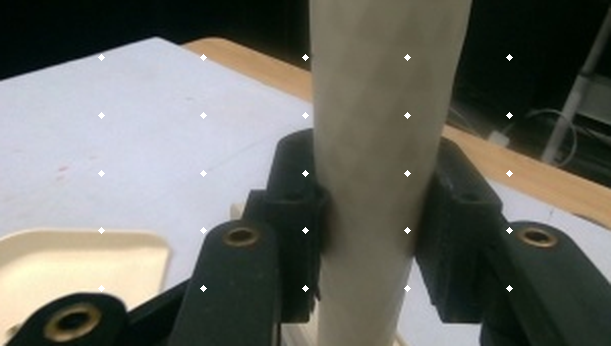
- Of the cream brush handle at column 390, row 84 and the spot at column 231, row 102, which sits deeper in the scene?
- I'd go with the spot at column 231, row 102.
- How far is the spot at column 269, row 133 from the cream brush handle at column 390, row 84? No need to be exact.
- ~0.36 metres
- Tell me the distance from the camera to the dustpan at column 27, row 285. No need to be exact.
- Somewhere near 0.27 metres.
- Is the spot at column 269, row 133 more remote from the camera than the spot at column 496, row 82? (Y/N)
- N
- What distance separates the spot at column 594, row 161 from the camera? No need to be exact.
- It's about 1.69 metres away.
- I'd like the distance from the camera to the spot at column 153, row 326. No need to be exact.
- 0.07 metres or so.
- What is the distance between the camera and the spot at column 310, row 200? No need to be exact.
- 0.08 metres or so.
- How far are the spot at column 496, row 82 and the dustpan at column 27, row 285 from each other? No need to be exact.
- roughly 1.77 metres
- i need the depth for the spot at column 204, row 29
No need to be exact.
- Looks like 1.45 metres.
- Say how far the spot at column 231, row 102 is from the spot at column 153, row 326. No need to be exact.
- roughly 0.41 metres
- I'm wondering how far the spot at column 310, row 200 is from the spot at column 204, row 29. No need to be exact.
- About 1.49 metres.
